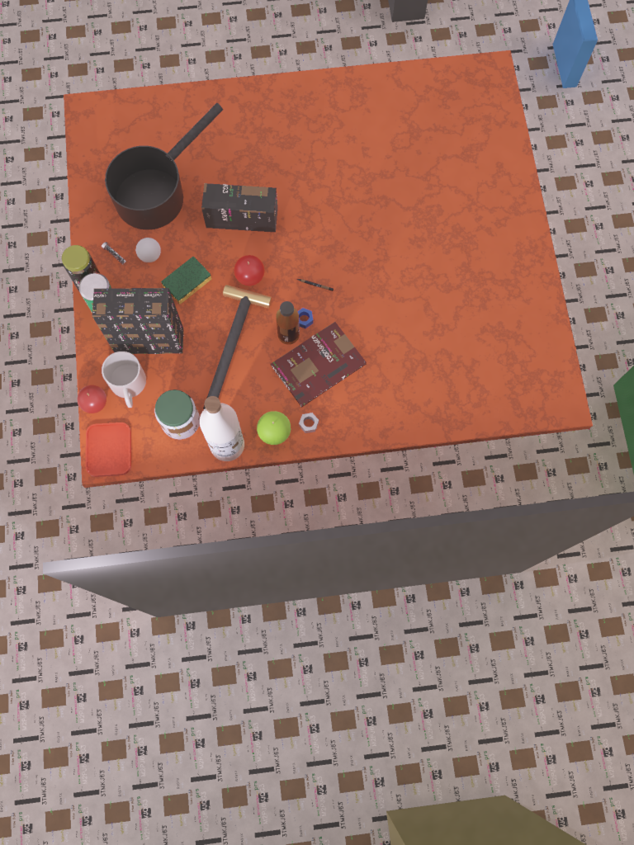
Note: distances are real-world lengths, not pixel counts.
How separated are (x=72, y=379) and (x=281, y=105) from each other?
125.0cm

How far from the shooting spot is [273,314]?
201.4 centimetres

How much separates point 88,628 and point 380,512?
0.990m

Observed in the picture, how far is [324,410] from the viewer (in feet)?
6.398

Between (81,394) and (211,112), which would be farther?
(211,112)

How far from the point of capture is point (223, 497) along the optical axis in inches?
111.71

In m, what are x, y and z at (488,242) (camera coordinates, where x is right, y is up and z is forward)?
(0.407, 0.429, 2.070)

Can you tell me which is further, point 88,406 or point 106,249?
point 106,249

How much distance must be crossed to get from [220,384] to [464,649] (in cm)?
128.9

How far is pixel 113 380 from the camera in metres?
1.963

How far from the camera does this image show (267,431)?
1870mm

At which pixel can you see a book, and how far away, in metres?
(318, 364), 1.970 metres

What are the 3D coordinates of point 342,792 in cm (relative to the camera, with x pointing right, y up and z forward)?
(7.5, -110.1, 258.9)

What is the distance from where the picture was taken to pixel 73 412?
291.6 centimetres

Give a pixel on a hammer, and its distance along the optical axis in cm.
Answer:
[235, 332], 197.5 cm

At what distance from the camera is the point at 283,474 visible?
2860 millimetres

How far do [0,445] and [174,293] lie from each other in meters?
1.198

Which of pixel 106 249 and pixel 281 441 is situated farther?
pixel 106 249

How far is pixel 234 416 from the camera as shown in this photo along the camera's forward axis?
1.741 metres
